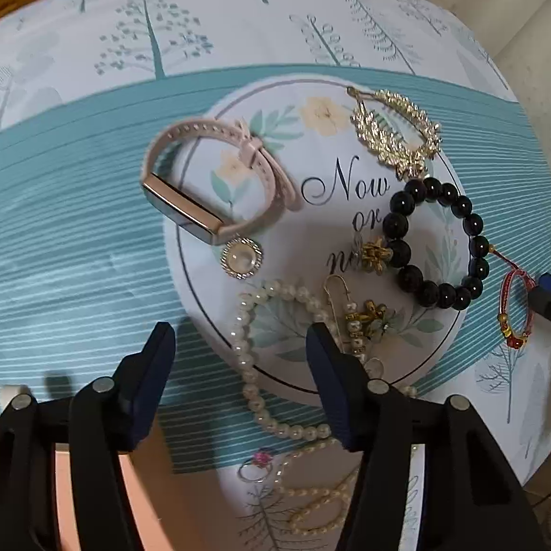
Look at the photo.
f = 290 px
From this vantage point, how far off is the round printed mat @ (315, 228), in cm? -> 14.9 cm
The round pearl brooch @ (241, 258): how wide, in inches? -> 0.8 in
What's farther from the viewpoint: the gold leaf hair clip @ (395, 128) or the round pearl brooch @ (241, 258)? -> The gold leaf hair clip
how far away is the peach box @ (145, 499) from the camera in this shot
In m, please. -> 0.075 m
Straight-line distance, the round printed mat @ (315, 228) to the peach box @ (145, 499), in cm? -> 14.7 cm
